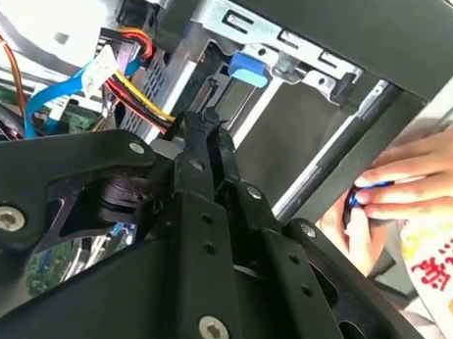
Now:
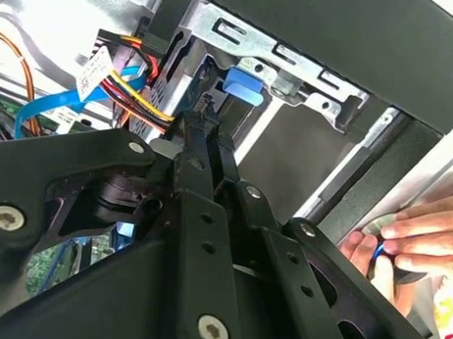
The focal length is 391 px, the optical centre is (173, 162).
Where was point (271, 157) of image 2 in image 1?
[261, 125]
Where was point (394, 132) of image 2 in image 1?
[384, 102]
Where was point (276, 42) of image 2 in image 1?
[281, 29]
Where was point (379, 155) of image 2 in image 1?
[371, 124]
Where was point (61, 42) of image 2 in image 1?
[41, 22]
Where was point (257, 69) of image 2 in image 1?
[260, 53]
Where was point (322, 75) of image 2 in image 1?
[321, 56]
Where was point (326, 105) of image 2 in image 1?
[322, 81]
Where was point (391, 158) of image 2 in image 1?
[382, 126]
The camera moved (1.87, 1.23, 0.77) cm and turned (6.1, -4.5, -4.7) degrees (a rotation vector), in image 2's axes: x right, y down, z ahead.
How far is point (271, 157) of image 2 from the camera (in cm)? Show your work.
Match in image 1: (261, 125)
Lens distortion: small
With the camera's turn undone = (261, 125) rotated by (-6.1, 4.5, 4.7) degrees = (295, 175)
Shift in x = 295 − 271 = 24 px
Pixels from centre = 295 − 173 = 122 px
Depth = (focal length × move right − pixels from centre × move ahead) / shift = (391 × 1.87 − 122 × 0.77) / 24 = (731.17 − 93.94) / 24 = 637.23 / 24 = 26.6 cm
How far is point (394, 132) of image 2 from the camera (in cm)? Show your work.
Match in image 1: (384, 102)
Lens distortion: small
With the camera's turn undone = (384, 102) rotated by (-6.1, 4.5, 4.7) degrees = (426, 162)
Shift in x = 426 − 394 = 32 px
Pixels from centre = 426 − 173 = 253 px
Depth = (focal length × move right − pixels from centre × move ahead) / shift = (391 × 1.87 − 253 × 0.77) / 32 = (731.17 − 194.81) / 32 = 536.36 / 32 = 16.8 cm
